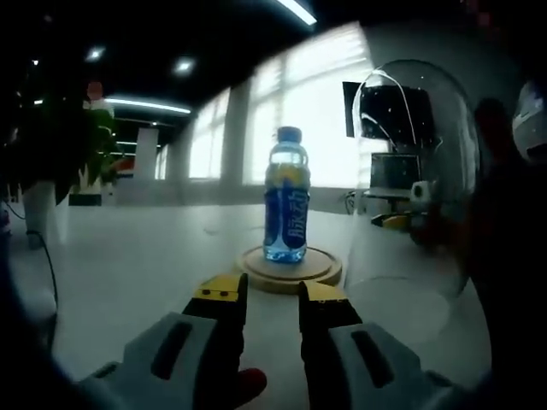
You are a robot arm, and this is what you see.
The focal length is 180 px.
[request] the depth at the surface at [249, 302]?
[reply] 181mm
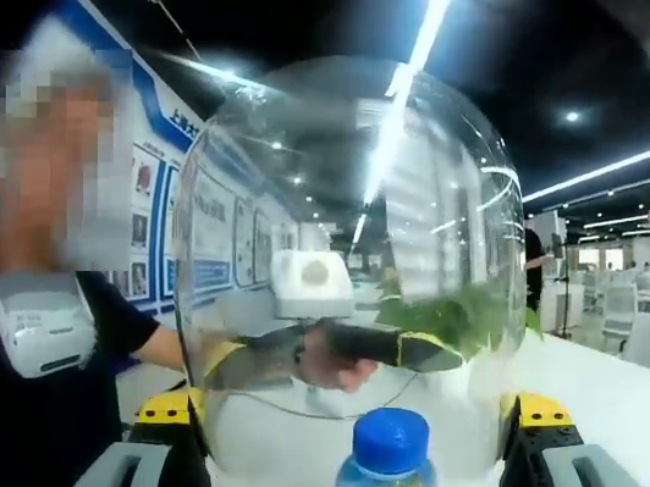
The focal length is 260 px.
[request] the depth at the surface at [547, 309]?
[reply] 2697mm
